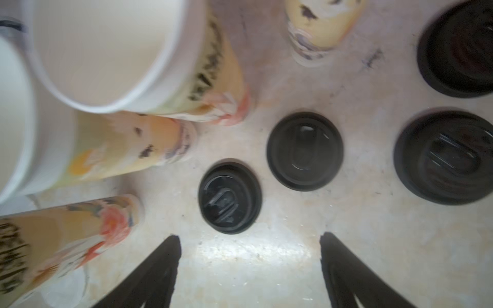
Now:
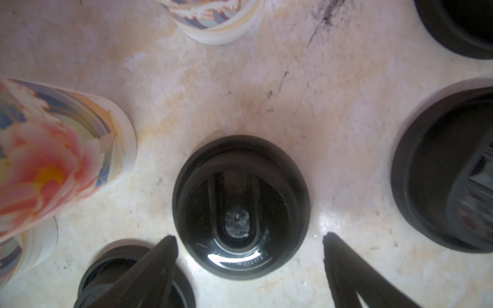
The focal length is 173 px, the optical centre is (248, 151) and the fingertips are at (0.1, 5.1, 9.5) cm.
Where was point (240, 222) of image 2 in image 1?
[304, 155]
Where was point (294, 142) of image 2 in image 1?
[340, 122]
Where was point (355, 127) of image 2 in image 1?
[376, 120]
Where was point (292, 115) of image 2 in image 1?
[341, 108]
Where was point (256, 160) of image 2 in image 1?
[321, 123]
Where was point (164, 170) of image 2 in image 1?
[265, 124]
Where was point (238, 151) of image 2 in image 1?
[311, 118]
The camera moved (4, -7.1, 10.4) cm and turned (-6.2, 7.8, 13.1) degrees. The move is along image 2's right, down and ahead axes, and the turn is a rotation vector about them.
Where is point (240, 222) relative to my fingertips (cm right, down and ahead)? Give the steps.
Same point in image 1: (304, 155)
Lens distortion: small
With the camera's turn undone = (304, 155) rotated by (6.2, -7.8, -13.1) degrees = (277, 127)
Shift in y = 127 - 222 = -95 px
Pixels from centre = 127 - 151 = -24 px
Depth = (focal length × move down - pixels from centre × move ahead) / shift = (173 × (-7.1) - (-24) × 10.4) / (-95) = (-1228.3 - (-249.6)) / (-95) = -978.7 / (-95) = 10.3 cm
Right of the camera ≈ -0.4 cm
Down from the camera ≈ 4.0 cm
From the fingertips = (right, down, depth) - fingertips = (-0.4, 4.0, 10.3) - (0.1, 5.1, 9.5) = (-0.5, -1.1, 0.8) cm
Between the fingers? maybe
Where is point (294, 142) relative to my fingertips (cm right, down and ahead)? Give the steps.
Same point in image 1: (340, 122)
Lens distortion: small
With the camera's turn undone = (340, 122) rotated by (6.2, -7.8, -13.1) degrees = (303, 88)
Shift in y = 88 - 142 = -54 px
Pixels from centre = 88 - 151 = -63 px
Depth = (focal length × move down - pixels from centre × move ahead) / shift = (173 × (-7.1) - (-63) × 10.4) / (-54) = (-1228.3 - (-655.2)) / (-54) = -573.1 / (-54) = 10.6 cm
Right of the camera = (x - centre x) × depth / focal length = (294 - 248) × 10.6 / 173 = 2.8 cm
Down from the camera = (y - centre y) × depth / focal length = (142 - 151) × 10.6 / 173 = -0.6 cm
From the fingertips = (right, down, depth) - fingertips = (2.8, -0.6, 10.6) - (0.1, 5.1, 9.5) = (2.7, -5.7, 1.1) cm
Between the fingers? no
